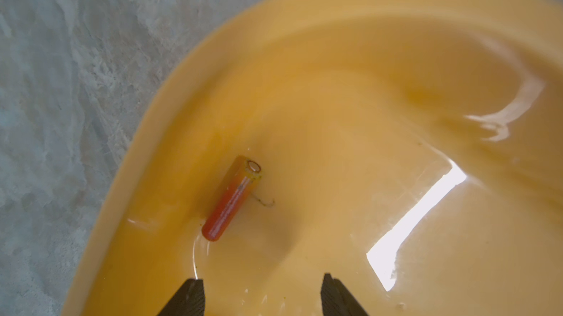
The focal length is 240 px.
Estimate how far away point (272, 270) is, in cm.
12.0
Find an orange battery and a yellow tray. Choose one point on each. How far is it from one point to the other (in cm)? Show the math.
Orange battery: at (243, 177), depth ≈ 10.5 cm
Yellow tray: at (456, 236), depth ≈ 9.7 cm
Offset across the image ≈ 9.0 cm
Depth offset = 10.5 − 9.7 = 0.8 cm
Total distance = √(offset across the image² + depth offset²) = √(9.0² + 0.8²) = 9.0 cm
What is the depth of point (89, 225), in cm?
14.1
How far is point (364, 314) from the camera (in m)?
0.071
